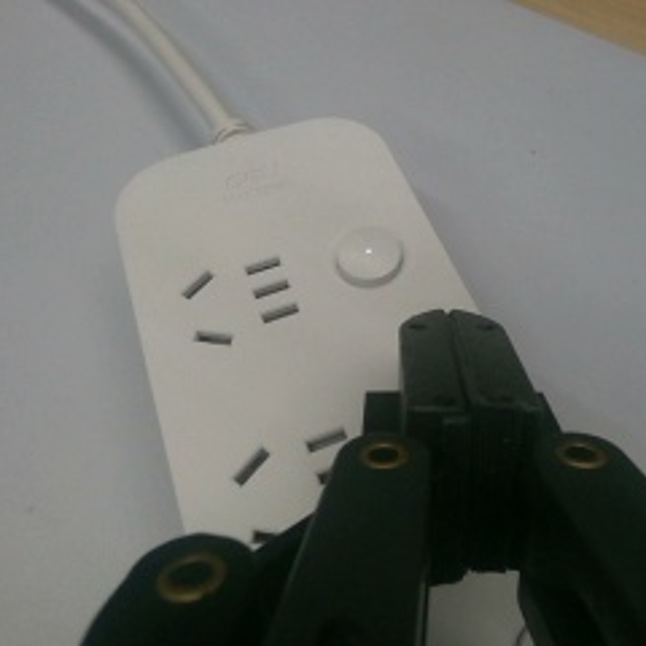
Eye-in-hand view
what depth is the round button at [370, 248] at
0.13 m or so.
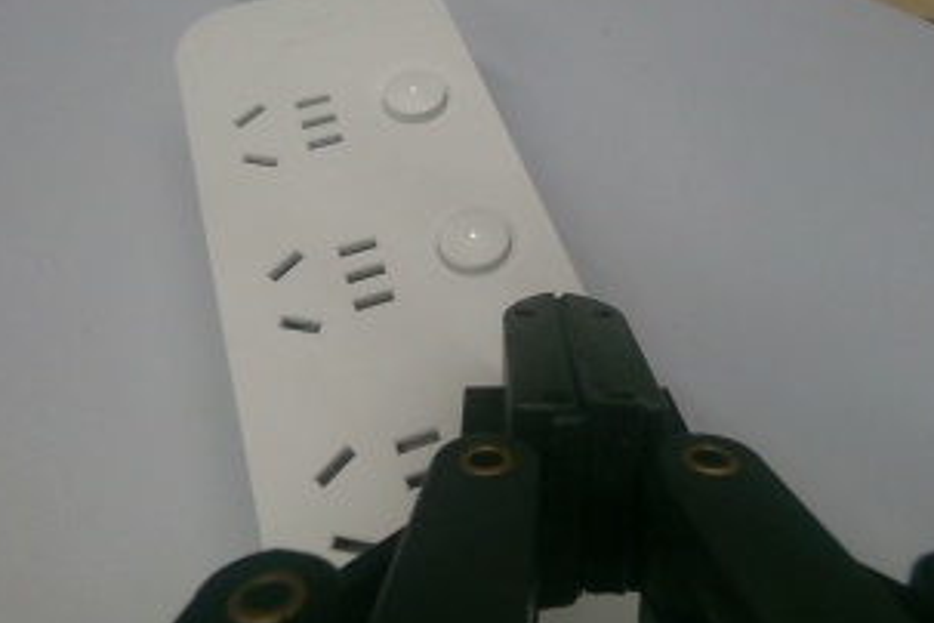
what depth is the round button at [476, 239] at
0.13 m or so.
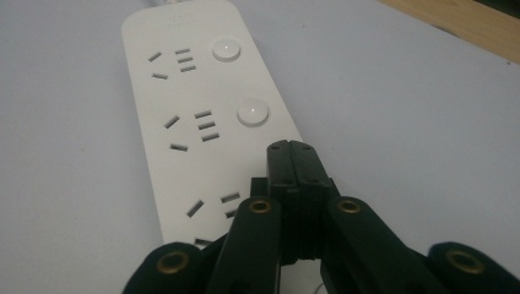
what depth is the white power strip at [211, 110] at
0.12 m or so.
